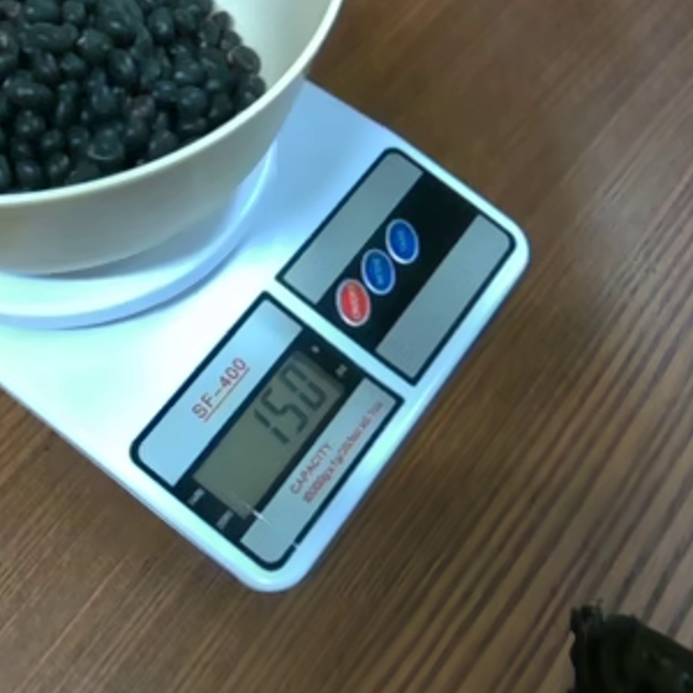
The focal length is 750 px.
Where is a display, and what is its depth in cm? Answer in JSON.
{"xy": [264, 440], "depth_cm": 22.5}
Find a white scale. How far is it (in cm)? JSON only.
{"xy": [239, 359], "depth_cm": 23.0}
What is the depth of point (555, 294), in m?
0.267
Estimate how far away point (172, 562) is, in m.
0.230
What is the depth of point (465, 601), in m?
0.229
